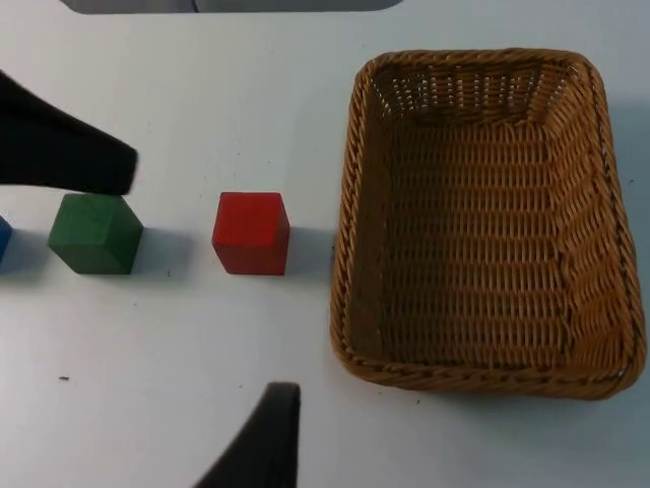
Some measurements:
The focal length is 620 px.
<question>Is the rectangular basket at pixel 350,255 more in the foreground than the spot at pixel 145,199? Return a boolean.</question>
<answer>True</answer>
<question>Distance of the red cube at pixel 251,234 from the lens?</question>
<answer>The red cube at pixel 251,234 sits about 0.475 m away.</answer>
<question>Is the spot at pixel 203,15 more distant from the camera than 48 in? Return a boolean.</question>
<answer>False</answer>
